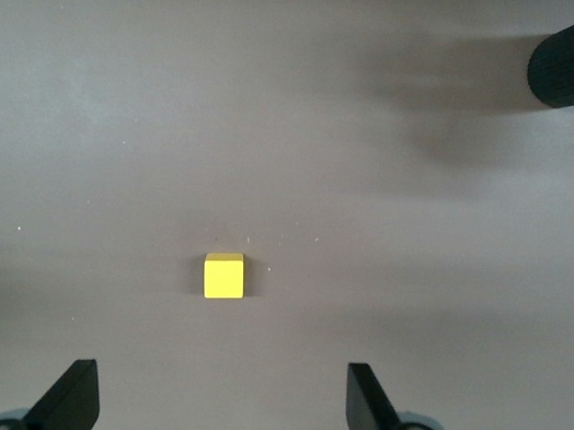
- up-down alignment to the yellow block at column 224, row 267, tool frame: down: 4.6 cm
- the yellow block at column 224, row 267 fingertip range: 38.0 cm
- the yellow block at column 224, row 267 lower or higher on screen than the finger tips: higher
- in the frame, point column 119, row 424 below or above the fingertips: below
